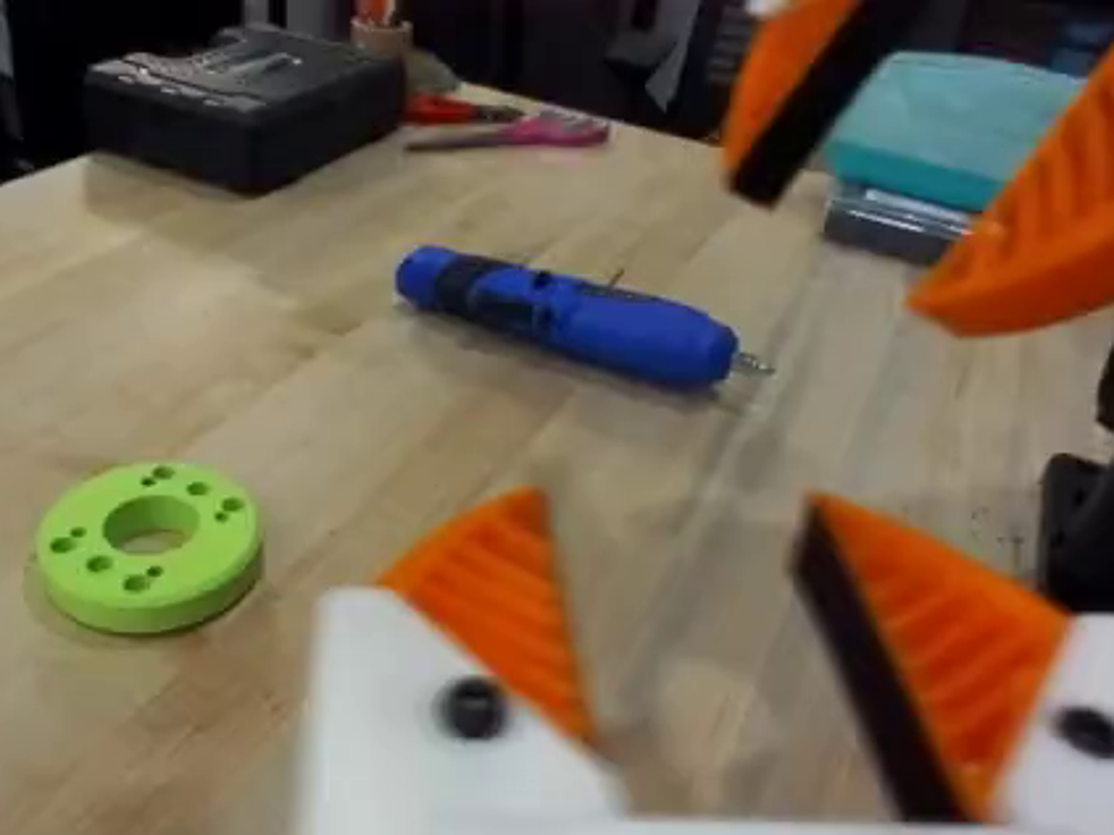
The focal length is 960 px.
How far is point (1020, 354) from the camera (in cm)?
63.1
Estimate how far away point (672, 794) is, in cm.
33.8
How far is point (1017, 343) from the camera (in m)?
0.645
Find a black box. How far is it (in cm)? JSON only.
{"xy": [240, 114], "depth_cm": 68.6}
